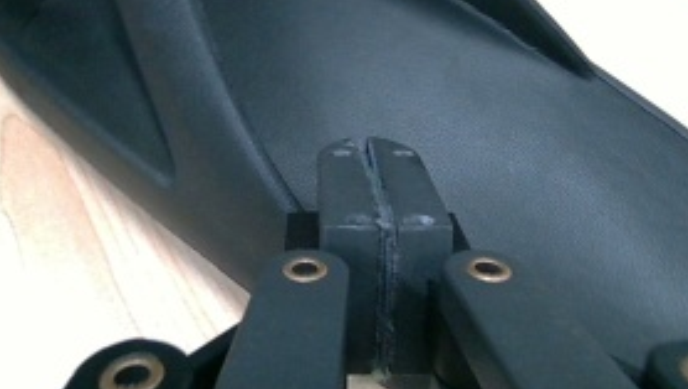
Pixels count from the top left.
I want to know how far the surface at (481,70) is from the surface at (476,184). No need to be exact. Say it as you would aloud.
Four centimetres.

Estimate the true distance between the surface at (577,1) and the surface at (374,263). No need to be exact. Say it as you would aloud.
Fourteen centimetres.

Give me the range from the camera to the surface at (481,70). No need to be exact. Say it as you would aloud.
Sixteen centimetres.

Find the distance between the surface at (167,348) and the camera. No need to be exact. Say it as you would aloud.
Six centimetres.

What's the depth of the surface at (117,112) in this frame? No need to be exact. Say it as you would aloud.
Fifteen centimetres.

